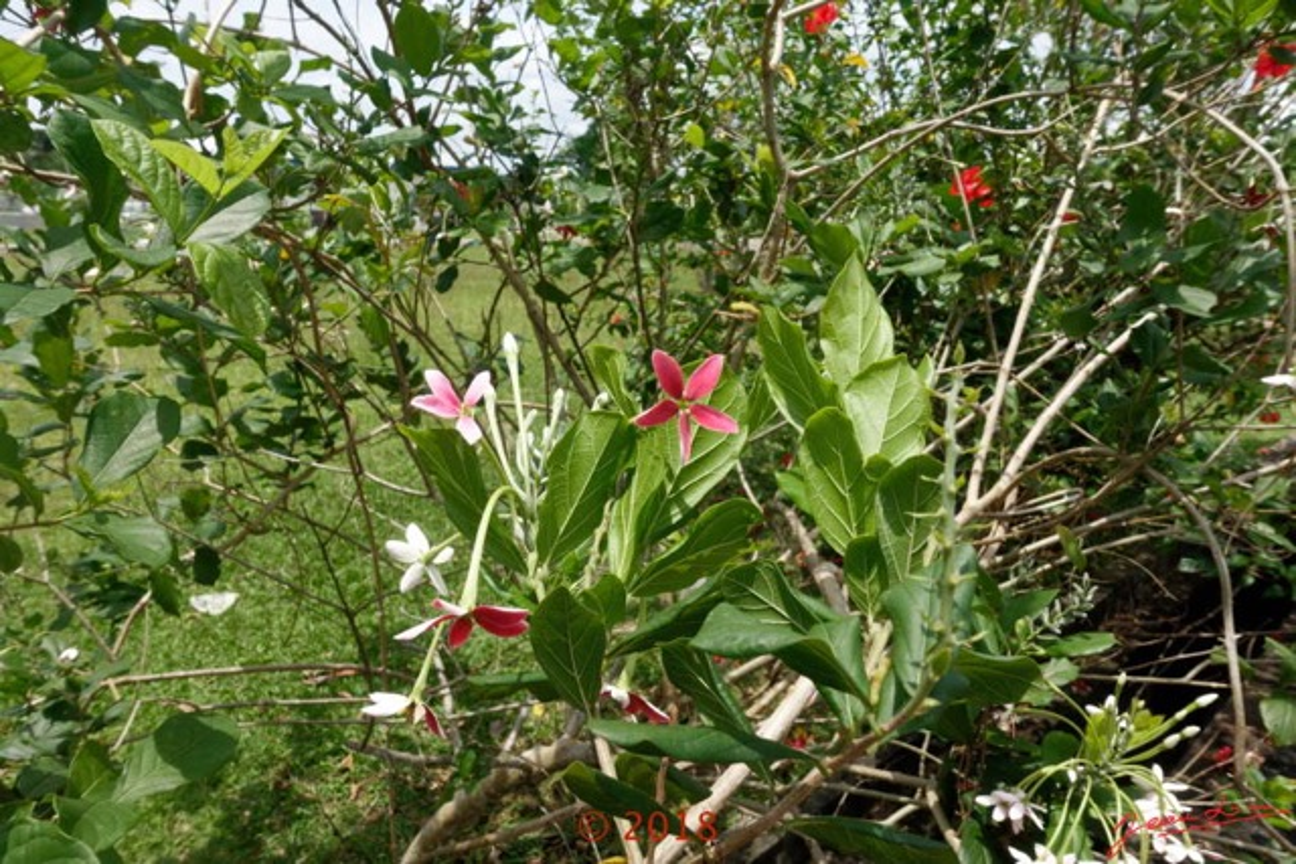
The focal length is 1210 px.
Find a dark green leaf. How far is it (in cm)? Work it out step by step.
Pixel: (570, 648)
Opposite edges: (553, 591), (588, 713)
Size in pixels = √((588 − 553)² + (713 − 591)²) = 127 px
True size ≈ 6.3 cm
Distance = focal length × true size ÷ size in pixels = 1210 × 6.3 ÷ 127 = 60.0 cm
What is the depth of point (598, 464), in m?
0.63
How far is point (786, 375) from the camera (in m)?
0.68
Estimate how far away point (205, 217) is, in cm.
63.9
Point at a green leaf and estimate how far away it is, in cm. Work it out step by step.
Pixel: (693, 743)
Opposite edges: (590, 729), (811, 759)
Size in pixels = √((811 − 590)² + (759 − 729)²) = 223 px
True size ≈ 10.9 cm
Distance = focal length × true size ÷ size in pixels = 1210 × 10.9 ÷ 223 = 59.1 cm
